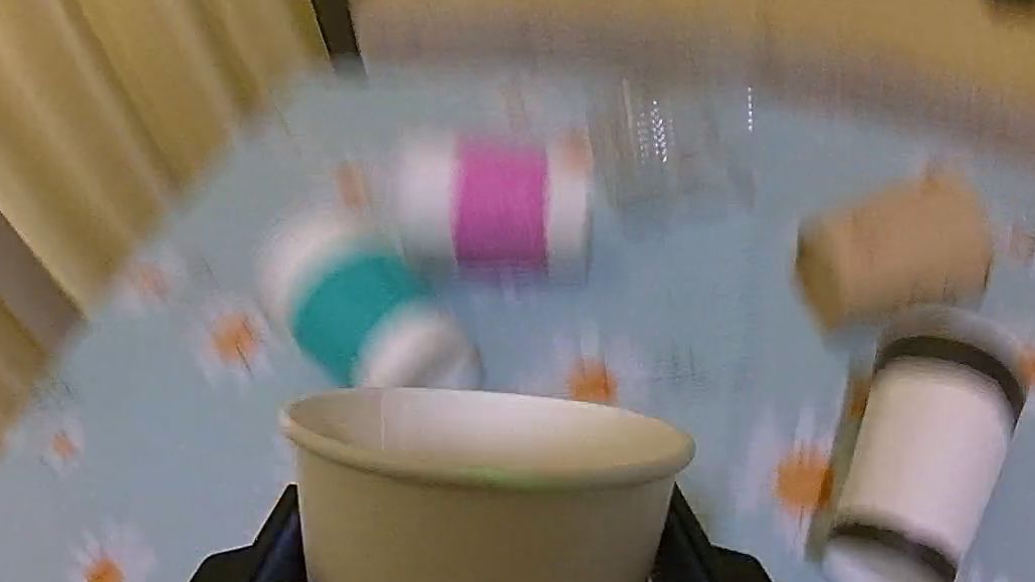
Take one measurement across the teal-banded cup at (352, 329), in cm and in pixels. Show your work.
Real size ≈ 5.8 cm
Edge pixels: (318, 364), (411, 272)
Size in pixels = sqrt((411 - 318)^2 + (364 - 272)^2) = 131 px
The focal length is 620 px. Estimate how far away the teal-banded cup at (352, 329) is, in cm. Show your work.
Depth = focal length * real size / size in pixels = 620 * 5.8 / 131 = 27.5 cm
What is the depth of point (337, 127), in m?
0.457
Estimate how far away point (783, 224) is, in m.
0.313
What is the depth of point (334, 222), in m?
0.275
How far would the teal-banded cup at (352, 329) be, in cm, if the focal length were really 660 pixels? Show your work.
Depth = focal length * real size / size in pixels = 660 * 5.8 / 131 = 29.2 cm
